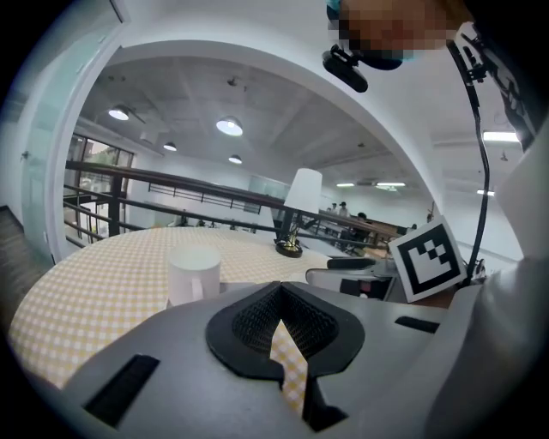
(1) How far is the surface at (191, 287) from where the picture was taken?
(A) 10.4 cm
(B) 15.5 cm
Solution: (B) 15.5 cm
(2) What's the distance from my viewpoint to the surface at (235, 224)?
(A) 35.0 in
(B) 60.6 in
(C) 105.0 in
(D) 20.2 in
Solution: (A) 35.0 in
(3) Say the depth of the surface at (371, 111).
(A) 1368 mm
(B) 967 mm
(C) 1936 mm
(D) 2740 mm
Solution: (B) 967 mm
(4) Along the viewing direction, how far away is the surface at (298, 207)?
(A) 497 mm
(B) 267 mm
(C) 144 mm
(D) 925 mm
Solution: (A) 497 mm
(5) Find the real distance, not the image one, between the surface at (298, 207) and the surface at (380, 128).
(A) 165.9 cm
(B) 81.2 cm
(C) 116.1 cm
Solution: (A) 165.9 cm
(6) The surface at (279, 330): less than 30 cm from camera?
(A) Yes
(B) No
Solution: (A) Yes
